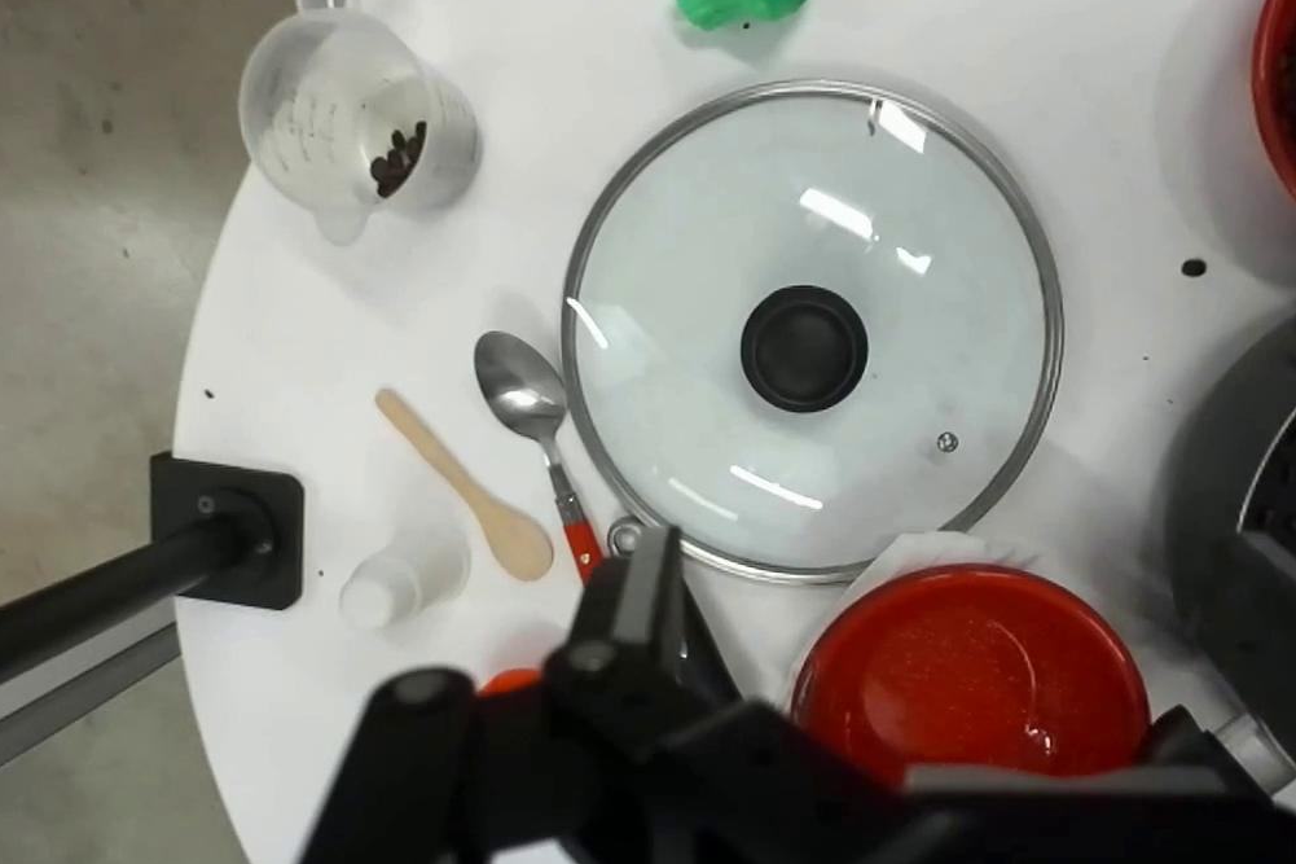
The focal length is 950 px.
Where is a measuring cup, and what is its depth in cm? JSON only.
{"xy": [306, 131], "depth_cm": 44.2}
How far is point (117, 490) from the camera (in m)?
1.351
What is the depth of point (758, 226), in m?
0.467
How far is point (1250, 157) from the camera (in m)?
0.445
